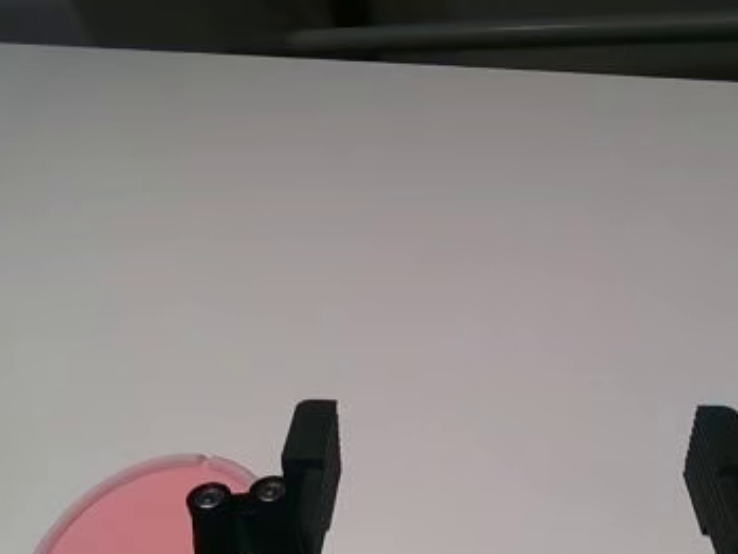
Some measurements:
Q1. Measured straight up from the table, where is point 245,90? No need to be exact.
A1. 0 millimeters.

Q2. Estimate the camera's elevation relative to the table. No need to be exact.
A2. 215 millimeters.

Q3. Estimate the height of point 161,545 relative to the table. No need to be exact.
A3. 80 millimeters.

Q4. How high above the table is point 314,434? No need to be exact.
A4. 89 millimeters.

